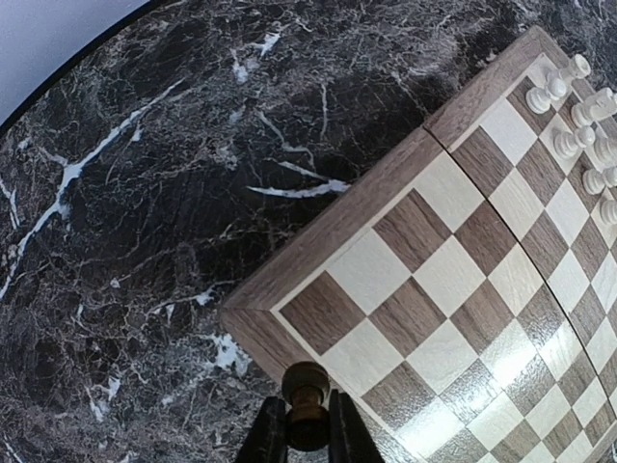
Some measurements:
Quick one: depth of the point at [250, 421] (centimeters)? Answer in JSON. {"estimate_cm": 17.7}
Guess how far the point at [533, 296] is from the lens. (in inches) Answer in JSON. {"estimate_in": 6.0}
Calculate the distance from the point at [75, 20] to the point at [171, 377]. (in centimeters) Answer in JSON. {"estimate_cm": 27.6}
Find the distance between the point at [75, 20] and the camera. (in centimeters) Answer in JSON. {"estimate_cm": 18.3}
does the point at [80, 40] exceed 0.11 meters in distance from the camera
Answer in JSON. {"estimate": true}
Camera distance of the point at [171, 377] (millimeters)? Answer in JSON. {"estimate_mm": 180}
